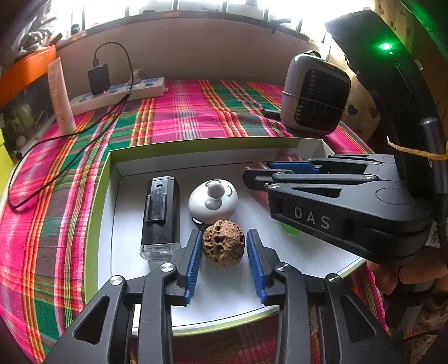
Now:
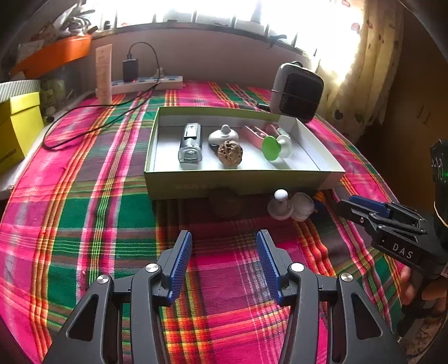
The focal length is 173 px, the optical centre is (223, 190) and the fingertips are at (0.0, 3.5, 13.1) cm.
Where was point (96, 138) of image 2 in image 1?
[50, 198]
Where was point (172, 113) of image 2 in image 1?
[133, 156]
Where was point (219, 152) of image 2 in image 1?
[205, 246]
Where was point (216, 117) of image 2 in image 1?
[200, 153]
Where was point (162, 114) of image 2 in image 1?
[118, 160]
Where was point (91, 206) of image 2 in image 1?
[58, 317]
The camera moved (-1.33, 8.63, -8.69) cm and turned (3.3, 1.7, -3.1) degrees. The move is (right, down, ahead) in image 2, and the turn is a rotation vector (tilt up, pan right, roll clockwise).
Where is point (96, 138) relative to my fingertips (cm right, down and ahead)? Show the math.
Match in image 1: (50, 198)
Lens distortion: too large to triangulate
Depth by eye ≈ 20.6 cm
Right of the camera ≈ -19.8 cm
Down from the camera ≈ -8.0 cm
From the fingertips = (right, down, depth) - fingertips = (-19.8, -8.0, 20.6) - (0.0, 3.5, 13.1) = (-19.8, -11.5, 7.5) cm
Is that point where the fingertips would close? no
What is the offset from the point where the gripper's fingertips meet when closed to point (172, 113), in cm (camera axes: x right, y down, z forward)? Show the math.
Match in image 1: (133, 156)
Lens distortion: too large to triangulate
Depth by eye ≈ 23.1 cm
Right of the camera ≈ -7.6 cm
Down from the camera ≈ -11.4 cm
From the fingertips = (right, down, depth) - fingertips = (-7.6, -11.4, 23.1) - (0.0, 3.5, 13.1) = (-7.6, -14.9, 10.0) cm
Is that point where the fingertips would close? no
